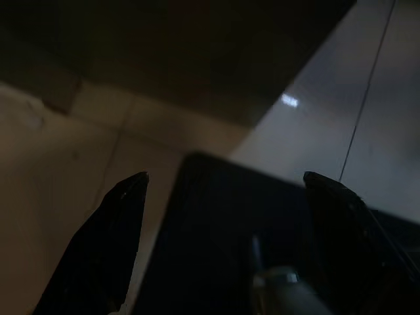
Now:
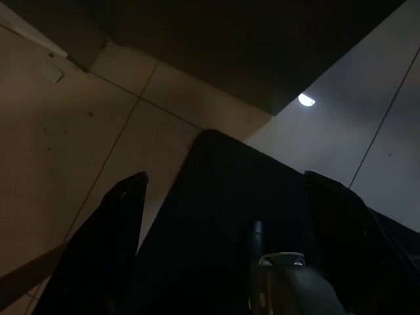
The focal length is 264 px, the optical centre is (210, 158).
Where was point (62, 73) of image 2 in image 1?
[41, 119]
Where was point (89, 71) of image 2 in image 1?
[68, 112]
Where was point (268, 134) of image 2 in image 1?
[251, 147]
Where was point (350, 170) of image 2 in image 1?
[336, 168]
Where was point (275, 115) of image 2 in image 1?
[254, 126]
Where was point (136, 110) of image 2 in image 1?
[120, 144]
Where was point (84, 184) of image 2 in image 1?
[80, 224]
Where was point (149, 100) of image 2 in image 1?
[131, 132]
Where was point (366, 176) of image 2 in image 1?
[352, 171]
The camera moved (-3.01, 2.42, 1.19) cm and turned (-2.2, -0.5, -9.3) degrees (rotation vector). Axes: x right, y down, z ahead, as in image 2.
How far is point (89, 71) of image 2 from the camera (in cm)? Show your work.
Match in image 1: (68, 112)
Lens distortion: small
Without the rotation = (68, 112) rotated by (2.2, 0.5, 9.3) degrees = (80, 79)
Parallax in x = 80 - 89 = -9 px, too small to triangulate
Depth by eye ≈ 72.4 cm
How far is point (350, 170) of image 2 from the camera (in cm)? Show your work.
Match in image 1: (336, 168)
Lens distortion: small
Without the rotation = (336, 168) rotated by (2.2, 0.5, 9.3) degrees = (336, 178)
Parallax in x = 336 - 350 = -14 px
Pixels from centre = 336 - 210 = 126 px
Depth = (focal length · move right - pixels from centre · move ahead) / parallax = (264 · (-3.01) - 126 · 1.19) / (-14) = (-794.64 - 149.94) / (-14) = -944.58 / (-14) = 67.5 cm
